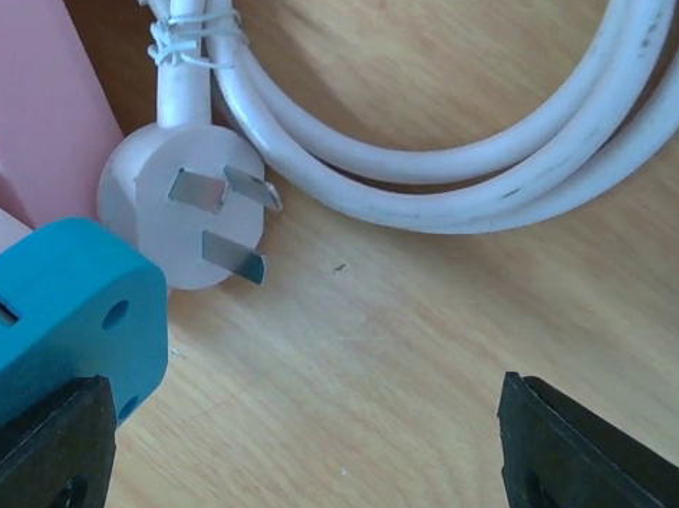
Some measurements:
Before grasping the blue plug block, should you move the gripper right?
no
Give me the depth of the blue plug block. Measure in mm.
about 81 mm
